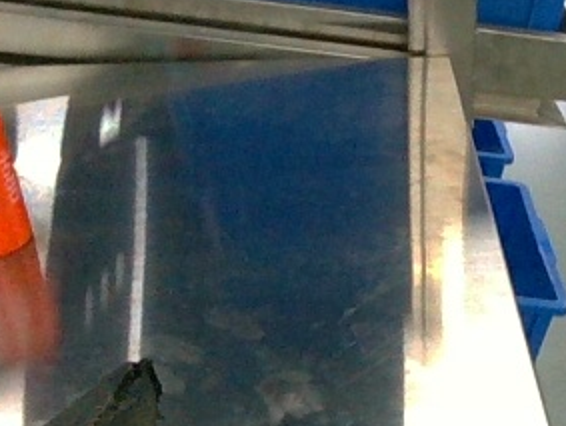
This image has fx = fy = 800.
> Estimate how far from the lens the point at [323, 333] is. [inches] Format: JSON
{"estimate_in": 16.9}
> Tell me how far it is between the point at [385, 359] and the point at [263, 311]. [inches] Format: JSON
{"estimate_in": 3.1}
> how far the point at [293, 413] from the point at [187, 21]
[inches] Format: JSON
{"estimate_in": 21.6}
